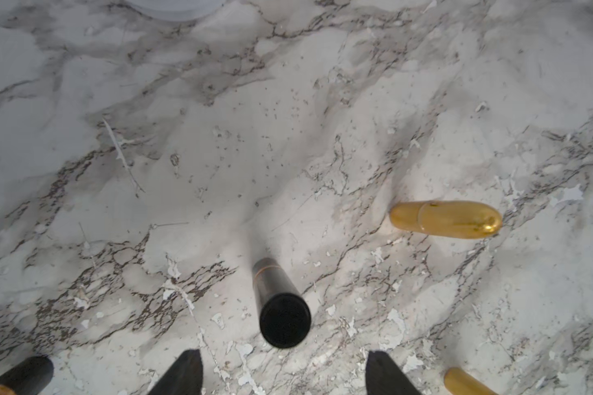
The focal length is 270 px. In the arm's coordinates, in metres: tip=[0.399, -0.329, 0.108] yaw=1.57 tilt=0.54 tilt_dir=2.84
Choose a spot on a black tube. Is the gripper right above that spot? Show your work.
Black tube: at (284, 311)
Where the gripper would land: (279, 354)
Gap right in the picture ≈ 0.002 m
Gap up in the picture ≈ 0.015 m
Picture right, in the arm's axes = (cos(yaw), sin(yaw)) = (cos(1.57), sin(1.57)) = (0.001, 1.000)
Picture up, in the arm's axes = (-sin(yaw), cos(yaw)) = (-1.000, 0.001)
Move = gap right * picture right + gap up * picture up = 0.002 * (0.001, 1.000) + 0.015 * (-1.000, 0.001) = (-0.015, 0.002) m
Goal = tip + move = (0.399, -0.329) + (-0.015, 0.002) = (0.384, -0.327) m
Length of the move = sqrt((-0.015)^2 + 0.002^2) = 0.015 m
Lined up (within 0.02 m)? 0.015 < 0.02, so yes
